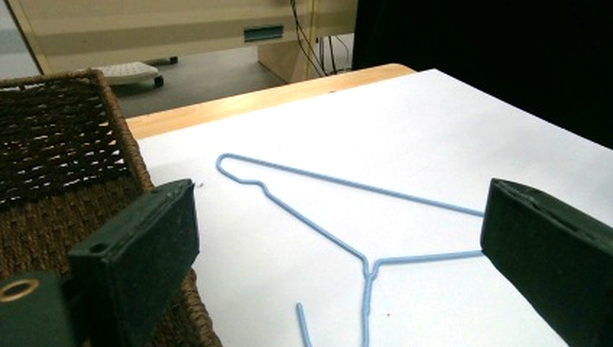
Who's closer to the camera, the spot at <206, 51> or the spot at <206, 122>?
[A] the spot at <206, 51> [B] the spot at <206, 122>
B

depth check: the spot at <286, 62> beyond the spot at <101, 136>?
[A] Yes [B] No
A

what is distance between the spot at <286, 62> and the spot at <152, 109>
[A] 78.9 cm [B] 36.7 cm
A

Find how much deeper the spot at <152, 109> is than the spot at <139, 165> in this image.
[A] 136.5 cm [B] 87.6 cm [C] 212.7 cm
A

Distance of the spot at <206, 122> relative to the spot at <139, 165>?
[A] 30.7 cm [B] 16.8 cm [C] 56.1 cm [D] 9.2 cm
A

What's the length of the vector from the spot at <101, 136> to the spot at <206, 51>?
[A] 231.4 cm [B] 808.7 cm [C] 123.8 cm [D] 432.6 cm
C

